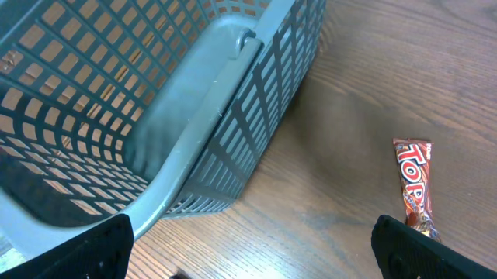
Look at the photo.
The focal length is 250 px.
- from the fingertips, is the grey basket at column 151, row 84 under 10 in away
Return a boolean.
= False
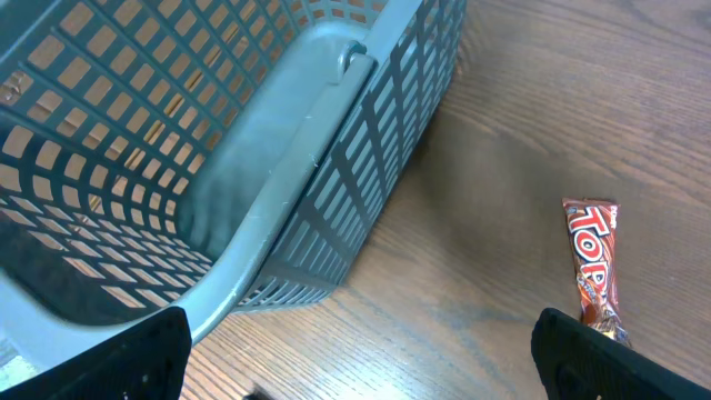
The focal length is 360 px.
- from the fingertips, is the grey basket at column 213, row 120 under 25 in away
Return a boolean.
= True
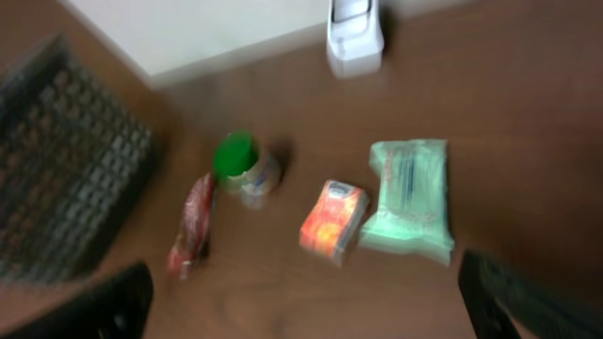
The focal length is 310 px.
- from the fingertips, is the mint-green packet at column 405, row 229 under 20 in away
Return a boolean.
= True
